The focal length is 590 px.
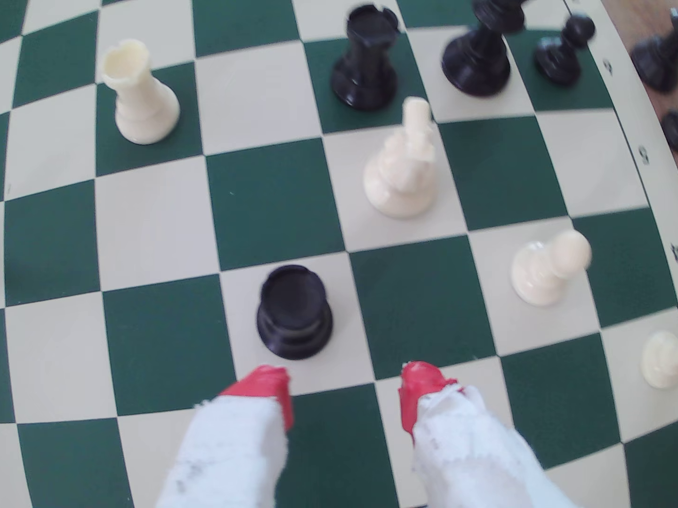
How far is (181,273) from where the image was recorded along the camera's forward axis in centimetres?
16.1

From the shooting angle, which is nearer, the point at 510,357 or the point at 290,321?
the point at 290,321

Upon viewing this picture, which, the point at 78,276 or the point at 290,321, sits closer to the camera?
the point at 290,321

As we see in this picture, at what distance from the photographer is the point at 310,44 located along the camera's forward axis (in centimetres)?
18.6

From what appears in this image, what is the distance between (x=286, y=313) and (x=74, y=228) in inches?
3.19

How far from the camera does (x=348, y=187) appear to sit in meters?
0.17

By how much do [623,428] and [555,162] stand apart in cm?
9.1

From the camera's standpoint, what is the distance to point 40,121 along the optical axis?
17.2 centimetres

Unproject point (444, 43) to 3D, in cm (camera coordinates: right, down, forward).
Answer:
(3.7, -7.5, 19.0)

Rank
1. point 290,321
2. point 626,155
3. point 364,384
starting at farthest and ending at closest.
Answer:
point 626,155, point 364,384, point 290,321

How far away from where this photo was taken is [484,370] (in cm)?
16.0

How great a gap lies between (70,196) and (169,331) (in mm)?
56

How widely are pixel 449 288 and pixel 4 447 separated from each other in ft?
0.48

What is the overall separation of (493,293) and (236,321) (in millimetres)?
75

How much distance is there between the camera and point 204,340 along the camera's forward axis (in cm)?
15.6

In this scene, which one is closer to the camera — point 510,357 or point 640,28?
point 510,357

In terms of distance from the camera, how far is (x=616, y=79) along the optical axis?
195mm

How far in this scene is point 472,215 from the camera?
0.17m

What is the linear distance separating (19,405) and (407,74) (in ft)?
0.54

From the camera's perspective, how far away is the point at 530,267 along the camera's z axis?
0.522 feet

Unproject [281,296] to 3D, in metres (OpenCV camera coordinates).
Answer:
(-0.013, 0.009, 0.128)

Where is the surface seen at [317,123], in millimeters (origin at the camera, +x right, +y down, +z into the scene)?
(-7, -41, 178)

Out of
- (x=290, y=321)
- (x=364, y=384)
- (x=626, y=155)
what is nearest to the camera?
(x=290, y=321)
